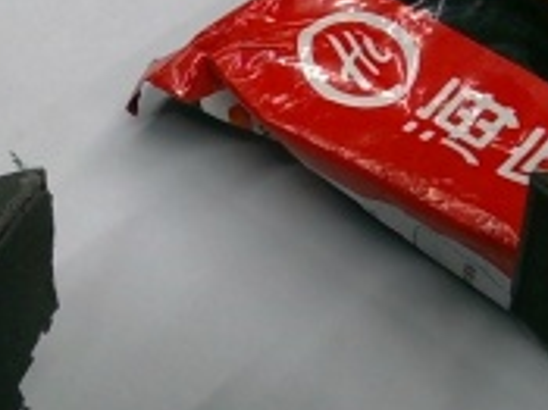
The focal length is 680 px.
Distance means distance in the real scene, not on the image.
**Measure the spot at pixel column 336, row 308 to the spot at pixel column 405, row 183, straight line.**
about 0.032m

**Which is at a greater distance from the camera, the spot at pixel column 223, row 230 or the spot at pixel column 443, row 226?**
the spot at pixel column 223, row 230

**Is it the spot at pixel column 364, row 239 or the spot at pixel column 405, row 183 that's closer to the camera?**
the spot at pixel column 405, row 183

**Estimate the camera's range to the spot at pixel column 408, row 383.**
about 0.138m

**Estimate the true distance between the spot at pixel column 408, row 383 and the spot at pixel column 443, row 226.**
about 0.032m

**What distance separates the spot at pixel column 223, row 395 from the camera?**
about 0.136m

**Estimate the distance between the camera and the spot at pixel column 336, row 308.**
about 0.147m

